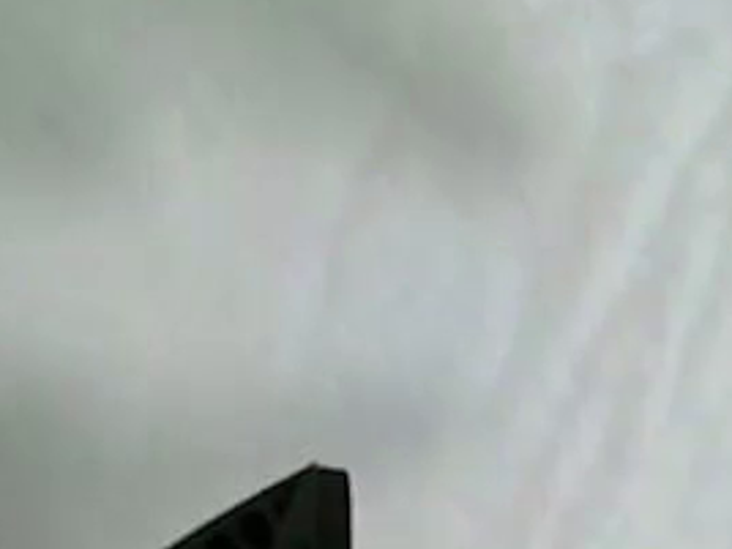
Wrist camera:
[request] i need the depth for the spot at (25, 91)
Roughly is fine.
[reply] about 14 cm
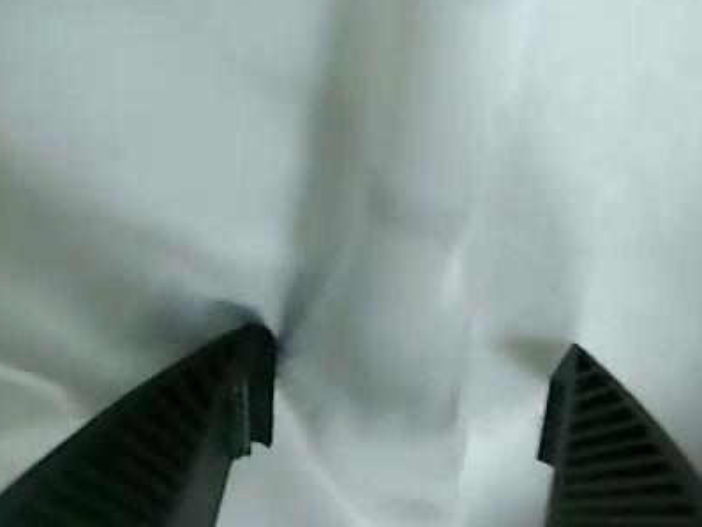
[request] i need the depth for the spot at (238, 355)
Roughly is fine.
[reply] about 12 cm
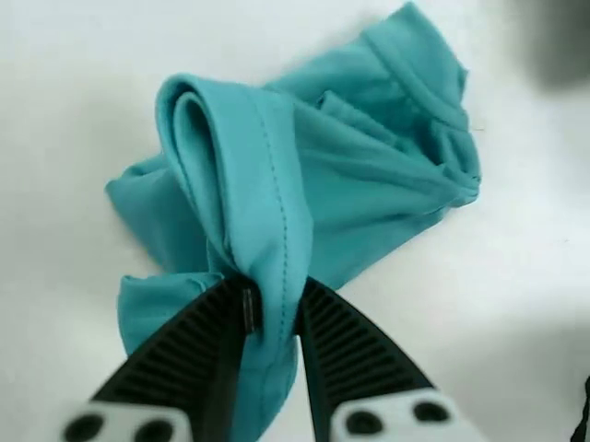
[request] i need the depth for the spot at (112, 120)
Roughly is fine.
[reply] about 22 cm
